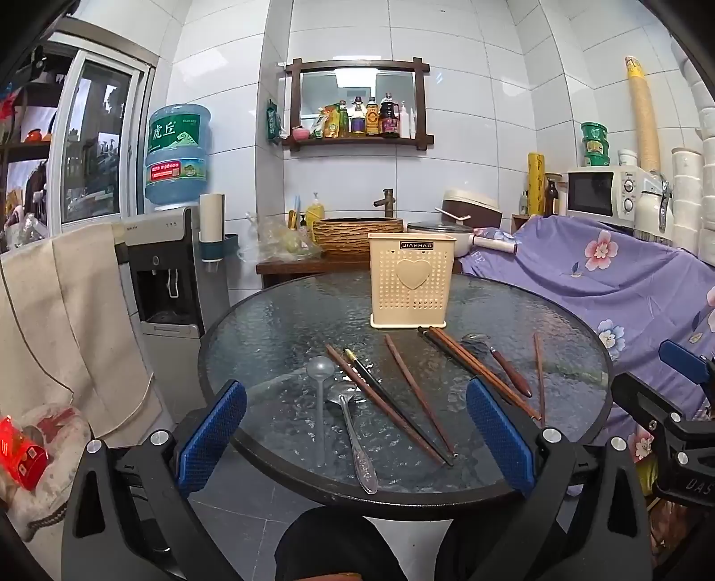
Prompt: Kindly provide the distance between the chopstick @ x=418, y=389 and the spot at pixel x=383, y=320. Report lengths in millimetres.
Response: 183 mm

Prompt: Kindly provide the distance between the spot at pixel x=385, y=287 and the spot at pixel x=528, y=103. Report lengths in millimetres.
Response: 1708 mm

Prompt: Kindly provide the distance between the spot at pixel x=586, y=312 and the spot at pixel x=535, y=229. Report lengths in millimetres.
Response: 605 mm

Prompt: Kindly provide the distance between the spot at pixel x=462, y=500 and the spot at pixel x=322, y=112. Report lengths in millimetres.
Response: 1510 mm

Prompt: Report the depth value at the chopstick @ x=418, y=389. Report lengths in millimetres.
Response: 302 mm

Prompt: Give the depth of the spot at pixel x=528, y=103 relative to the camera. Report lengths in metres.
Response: 1.109 m

